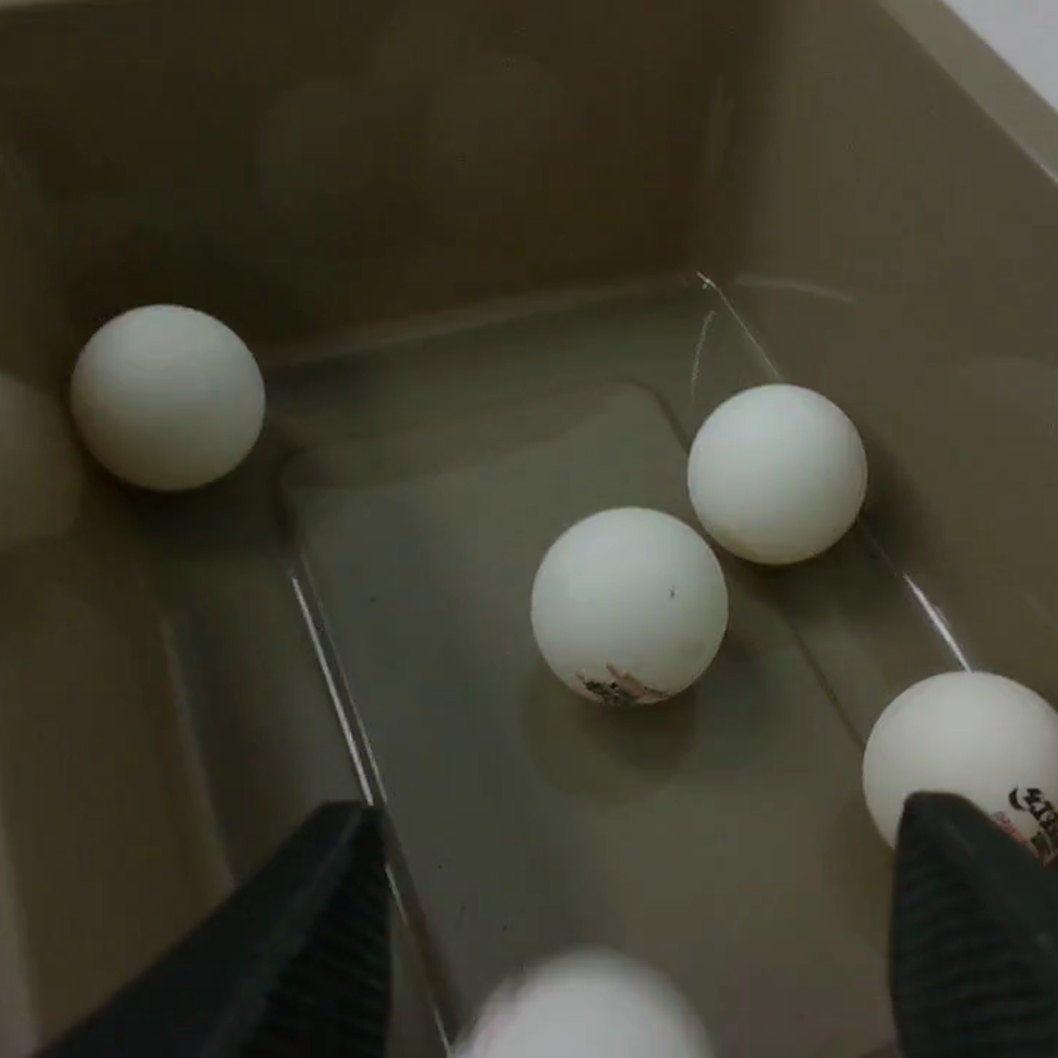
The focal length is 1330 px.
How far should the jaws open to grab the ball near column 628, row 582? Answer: 4.0 centimetres
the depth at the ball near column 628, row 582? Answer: 26.7 centimetres
